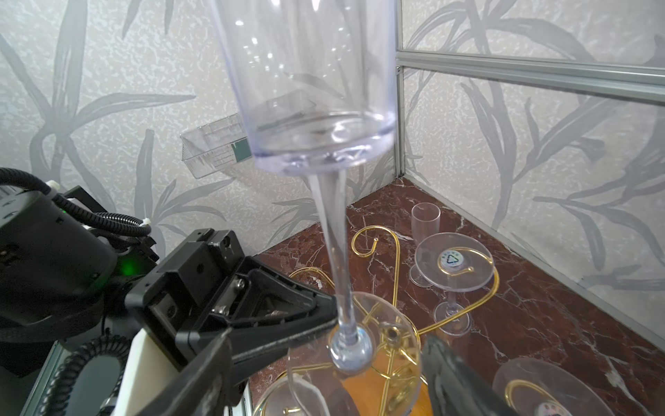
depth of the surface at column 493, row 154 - 22.9 inches
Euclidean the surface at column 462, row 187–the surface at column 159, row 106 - 33.5 inches
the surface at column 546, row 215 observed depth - 20.9 inches
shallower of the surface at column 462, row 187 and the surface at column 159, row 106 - the surface at column 159, row 106
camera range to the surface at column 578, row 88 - 14.6 inches
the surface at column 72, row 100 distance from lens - 19.5 inches
